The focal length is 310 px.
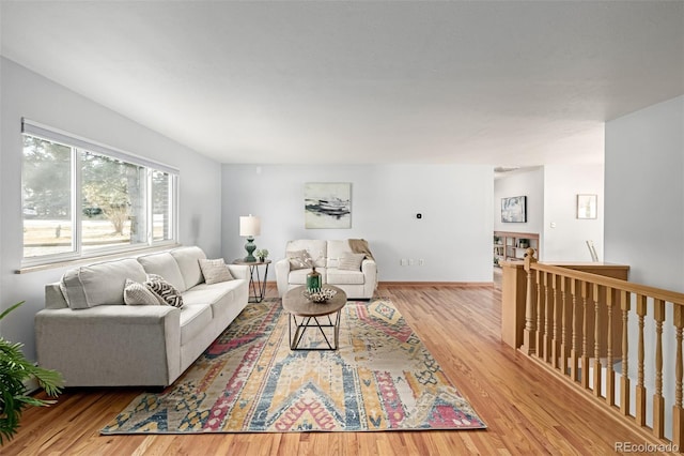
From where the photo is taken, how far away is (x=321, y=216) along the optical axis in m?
6.07

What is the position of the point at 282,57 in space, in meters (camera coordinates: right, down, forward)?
(-0.39, -1.13, 2.06)

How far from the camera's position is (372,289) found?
5.04 meters

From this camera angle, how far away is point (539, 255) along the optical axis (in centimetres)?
659

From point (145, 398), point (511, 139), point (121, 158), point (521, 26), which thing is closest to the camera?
point (521, 26)

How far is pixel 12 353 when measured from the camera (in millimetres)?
1496

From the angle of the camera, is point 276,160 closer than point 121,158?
No

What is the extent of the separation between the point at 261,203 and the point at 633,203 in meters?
5.43

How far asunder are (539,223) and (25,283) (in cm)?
792

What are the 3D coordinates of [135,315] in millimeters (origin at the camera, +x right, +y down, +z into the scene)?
(-1538, 648, 2314)

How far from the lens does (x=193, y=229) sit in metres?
5.05

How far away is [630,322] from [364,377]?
2900 mm

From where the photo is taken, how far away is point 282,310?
4477 mm

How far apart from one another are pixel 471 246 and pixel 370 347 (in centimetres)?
377

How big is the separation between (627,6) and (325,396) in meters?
2.92

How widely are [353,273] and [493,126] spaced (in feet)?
9.45

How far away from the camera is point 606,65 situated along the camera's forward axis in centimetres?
215

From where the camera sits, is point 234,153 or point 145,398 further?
point 234,153

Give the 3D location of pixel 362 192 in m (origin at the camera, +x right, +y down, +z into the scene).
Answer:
(0.41, -0.70, 6.09)

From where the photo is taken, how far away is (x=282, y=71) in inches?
88.7

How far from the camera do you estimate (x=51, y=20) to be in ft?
5.61

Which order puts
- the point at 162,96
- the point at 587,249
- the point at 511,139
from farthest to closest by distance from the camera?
the point at 587,249 → the point at 511,139 → the point at 162,96

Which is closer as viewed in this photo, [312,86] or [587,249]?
[312,86]
